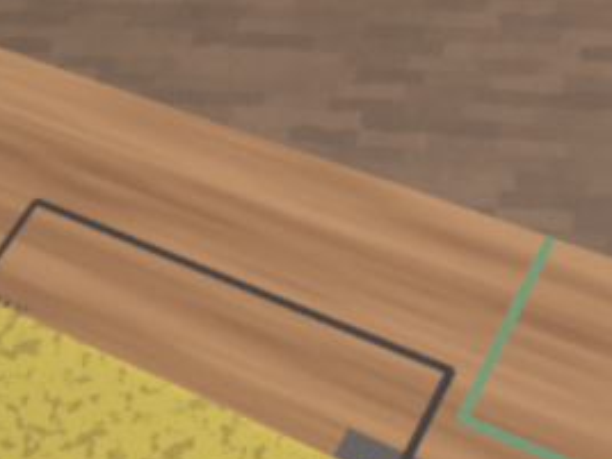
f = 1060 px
Taking 100 mm as the threshold, is the point at (19, 119) beyond it from the camera? Reply YES or NO.
Answer: YES
Depth to the point at (33, 327), please. (in millimeters)
Answer: 206
The point at (21, 350) nearer to the lens than the point at (466, 199)? Reply YES or NO.
Answer: YES
How far off is the point at (19, 119) from the point at (466, 199)? (in millimeters)
Answer: 916
